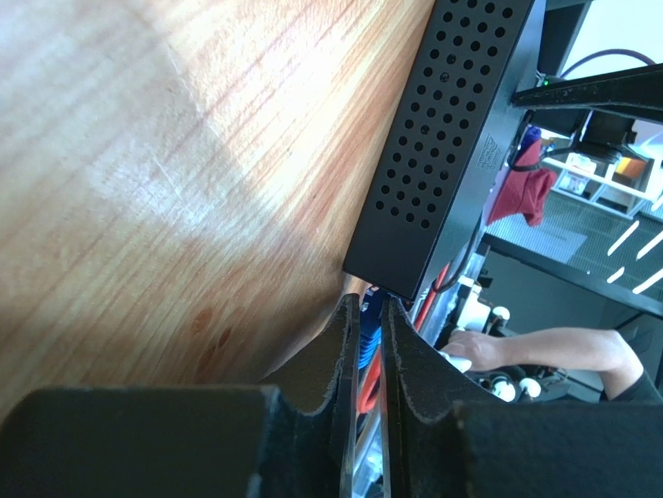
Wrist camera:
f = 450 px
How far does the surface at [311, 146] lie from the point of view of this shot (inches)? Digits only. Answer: 3.6
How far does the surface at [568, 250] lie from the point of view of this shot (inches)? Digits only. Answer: 166.6
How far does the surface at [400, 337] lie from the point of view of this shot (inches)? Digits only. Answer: 4.1
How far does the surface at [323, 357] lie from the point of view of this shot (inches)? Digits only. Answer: 3.7
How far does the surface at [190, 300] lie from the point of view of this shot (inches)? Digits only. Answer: 2.9
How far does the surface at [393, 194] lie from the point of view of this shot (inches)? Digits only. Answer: 5.2
